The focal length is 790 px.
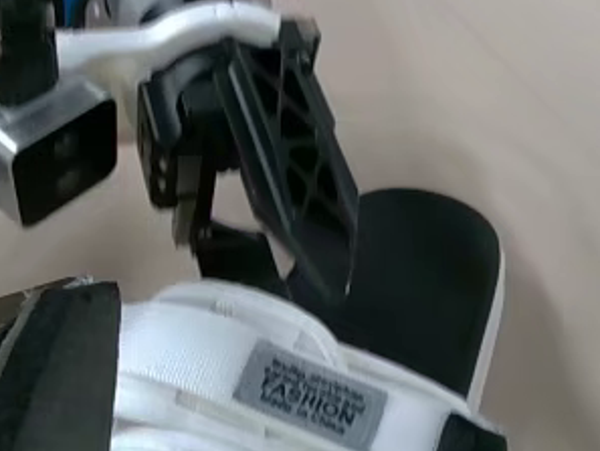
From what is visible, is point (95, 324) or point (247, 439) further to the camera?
point (247, 439)

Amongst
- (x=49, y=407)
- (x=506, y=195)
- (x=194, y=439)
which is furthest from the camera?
(x=506, y=195)

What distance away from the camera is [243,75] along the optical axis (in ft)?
0.793

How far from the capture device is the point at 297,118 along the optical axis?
0.794 ft

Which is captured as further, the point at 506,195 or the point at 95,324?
the point at 506,195

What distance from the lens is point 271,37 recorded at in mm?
253

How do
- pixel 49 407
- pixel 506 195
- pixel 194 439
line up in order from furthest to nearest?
pixel 506 195
pixel 194 439
pixel 49 407

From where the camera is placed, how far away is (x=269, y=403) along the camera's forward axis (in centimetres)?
20.3

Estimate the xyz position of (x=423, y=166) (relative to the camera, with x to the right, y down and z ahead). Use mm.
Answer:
(63, -30, 402)

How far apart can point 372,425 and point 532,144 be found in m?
0.241

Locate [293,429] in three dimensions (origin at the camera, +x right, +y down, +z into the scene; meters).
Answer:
(-0.002, 0.053, 0.204)

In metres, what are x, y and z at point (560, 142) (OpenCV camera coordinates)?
(0.135, -0.043, 0.407)

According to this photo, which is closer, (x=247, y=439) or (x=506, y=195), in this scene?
(x=247, y=439)

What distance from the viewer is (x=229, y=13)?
0.821 ft

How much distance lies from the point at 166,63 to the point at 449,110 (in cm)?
22.2

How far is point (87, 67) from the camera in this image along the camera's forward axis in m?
0.259

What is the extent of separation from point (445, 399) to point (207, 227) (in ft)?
0.358

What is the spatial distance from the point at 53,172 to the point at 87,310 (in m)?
0.184

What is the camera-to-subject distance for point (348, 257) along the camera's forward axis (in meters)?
0.230

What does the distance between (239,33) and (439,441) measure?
13.8 centimetres

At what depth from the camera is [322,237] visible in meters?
0.230

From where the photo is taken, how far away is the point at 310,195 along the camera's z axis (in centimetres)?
23.1

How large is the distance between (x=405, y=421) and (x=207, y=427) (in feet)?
0.183
